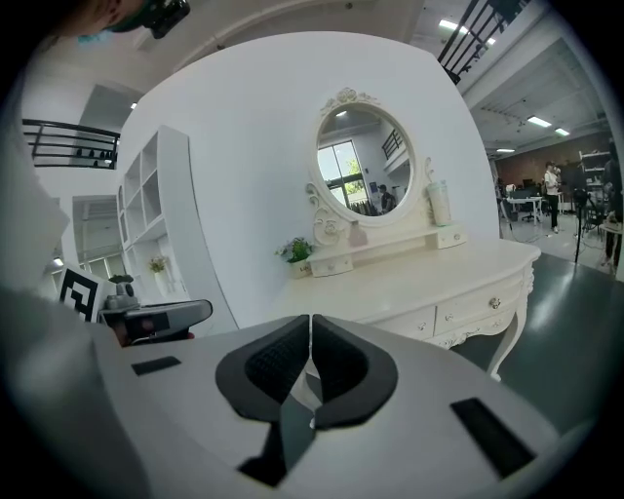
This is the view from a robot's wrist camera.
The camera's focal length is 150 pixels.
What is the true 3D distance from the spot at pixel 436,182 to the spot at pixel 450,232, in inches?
8.5 in
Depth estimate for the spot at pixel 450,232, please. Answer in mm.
482 mm
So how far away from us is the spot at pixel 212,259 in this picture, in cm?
87.0 cm
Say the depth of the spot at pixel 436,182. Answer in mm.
479 mm
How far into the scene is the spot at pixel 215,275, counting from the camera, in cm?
87.7 cm
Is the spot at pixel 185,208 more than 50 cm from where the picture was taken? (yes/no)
yes
